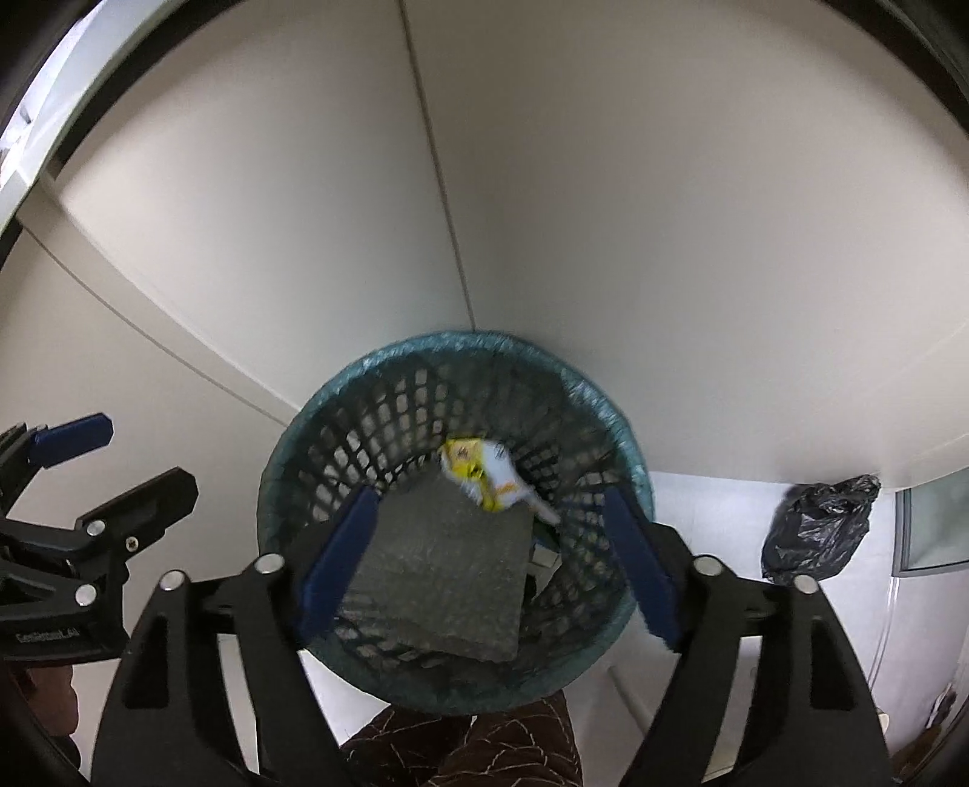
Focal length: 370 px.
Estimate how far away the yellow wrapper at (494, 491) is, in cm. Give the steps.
Actual span ≈ 5.6 cm
Opposite edges: (480, 507), (515, 468)
Span in the image = √((515 − 480)² + (507 − 468)²) = 52 px
Depth = focal length × actual span / span in the image = 370 × 5.6 / 52 = 39.8 cm
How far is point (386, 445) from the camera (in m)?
0.351
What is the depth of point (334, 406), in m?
0.273
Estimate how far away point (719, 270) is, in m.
0.165
